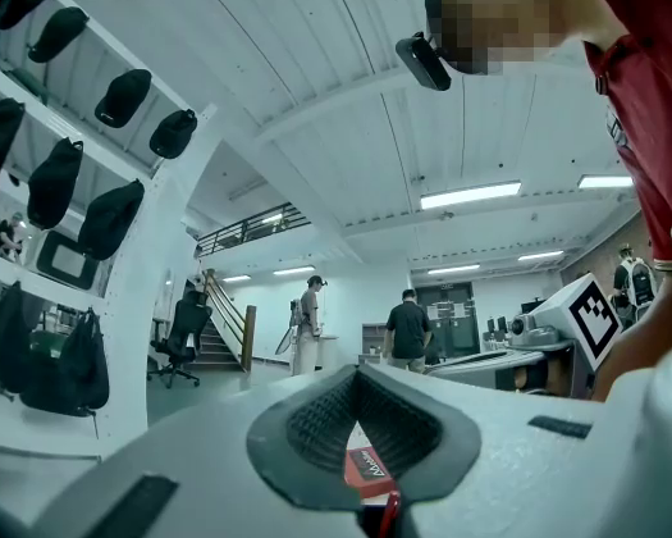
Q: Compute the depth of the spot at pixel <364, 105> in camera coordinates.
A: The depth is 148.3 centimetres.
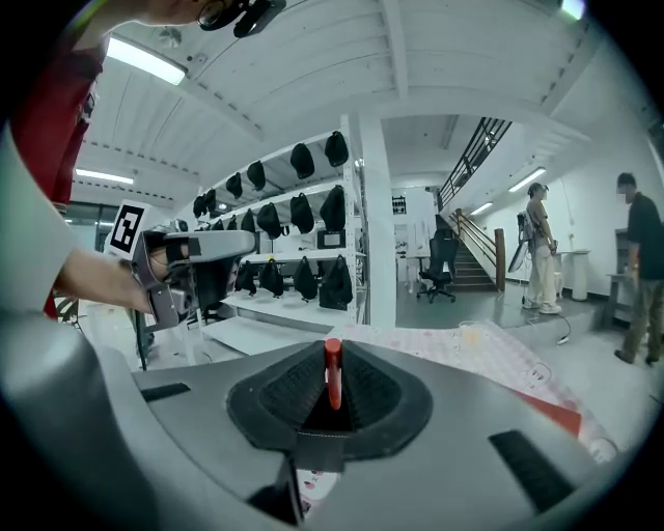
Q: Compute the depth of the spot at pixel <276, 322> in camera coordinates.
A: The depth is 204.3 centimetres.
